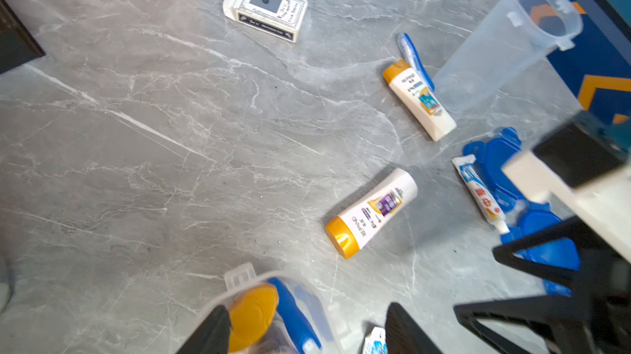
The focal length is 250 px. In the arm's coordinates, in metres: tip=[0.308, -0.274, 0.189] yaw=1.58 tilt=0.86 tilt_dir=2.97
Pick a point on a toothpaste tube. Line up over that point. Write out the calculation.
Toothpaste tube: pixel (463, 163)
Where the gripper would land: (275, 294)
Offset right in the picture ≈ 0.248 m
Offset up in the picture ≈ 0.151 m
Picture right, in the arm's axes = (cos(yaw), sin(yaw)) = (cos(1.58), sin(1.58)) = (-0.009, 1.000)
Picture up, in the arm's axes = (-sin(yaw), cos(yaw)) = (-1.000, -0.009)
Move = offset right × picture right + offset up × picture up = 0.248 × (-0.009, 1.000) + 0.151 × (-1.000, -0.009) = (-0.153, 0.247) m
Target = tip + move = (0.308, -0.274) + (-0.153, 0.247) = (0.155, -0.027) m
Length of the move = √((-0.153)² + 0.247²) = 0.291 m
Lined up to begin with (within 0.02 m)? 0.291 ≥ 0.02, so no
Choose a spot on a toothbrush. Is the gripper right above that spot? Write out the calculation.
Toothbrush: pixel (409, 52)
Where the gripper would land: (275, 294)
Offset right in the picture ≈ 0.188 m
Offset up in the picture ≈ 0.316 m
Picture right, in the arm's axes = (cos(yaw), sin(yaw)) = (cos(1.58), sin(1.58)) = (-0.009, 1.000)
Picture up, in the arm's axes = (-sin(yaw), cos(yaw)) = (-1.000, -0.009)
Move = offset right × picture right + offset up × picture up = 0.188 × (-0.009, 1.000) + 0.316 × (-1.000, -0.009) = (-0.318, 0.185) m
Target = tip + move = (0.308, -0.274) + (-0.318, 0.185) = (-0.010, -0.089) m
Length of the move = √((-0.318)² + 0.185²) = 0.368 m
Lined up (within 0.02 m)? 0.368 ≥ 0.02, so no
